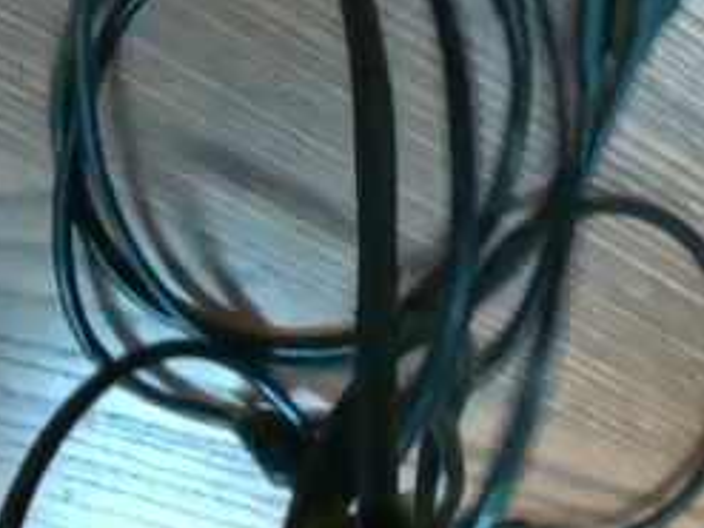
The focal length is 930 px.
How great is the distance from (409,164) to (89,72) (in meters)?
0.080

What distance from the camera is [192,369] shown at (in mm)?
256

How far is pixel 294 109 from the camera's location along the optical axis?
0.744 feet

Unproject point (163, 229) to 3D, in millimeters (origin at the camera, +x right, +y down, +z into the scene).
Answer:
(-48, -9, 239)

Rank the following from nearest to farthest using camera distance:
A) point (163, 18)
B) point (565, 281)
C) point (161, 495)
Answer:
point (163, 18) → point (565, 281) → point (161, 495)

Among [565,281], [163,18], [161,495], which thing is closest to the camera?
[163,18]

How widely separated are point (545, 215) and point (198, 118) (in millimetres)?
91

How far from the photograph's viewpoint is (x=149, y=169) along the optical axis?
0.764 feet

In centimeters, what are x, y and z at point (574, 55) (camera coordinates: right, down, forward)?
(5.4, -5.1, 22.1)

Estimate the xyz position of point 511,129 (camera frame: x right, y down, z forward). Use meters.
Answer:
(0.040, -0.033, 0.228)

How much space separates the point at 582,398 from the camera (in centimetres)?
26.0

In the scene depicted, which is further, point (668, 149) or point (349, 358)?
point (349, 358)

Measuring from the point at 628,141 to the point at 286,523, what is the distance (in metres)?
0.146

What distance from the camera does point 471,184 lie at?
0.234 metres

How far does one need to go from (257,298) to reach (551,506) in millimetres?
109

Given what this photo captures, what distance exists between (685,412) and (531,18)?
12.2 cm

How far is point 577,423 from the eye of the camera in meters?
0.264

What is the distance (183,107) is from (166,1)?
25 mm

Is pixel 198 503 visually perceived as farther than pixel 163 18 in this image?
Yes

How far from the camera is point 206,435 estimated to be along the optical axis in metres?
0.265

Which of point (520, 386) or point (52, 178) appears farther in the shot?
point (520, 386)

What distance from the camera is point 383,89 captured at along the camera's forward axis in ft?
0.723

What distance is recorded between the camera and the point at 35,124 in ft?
0.748
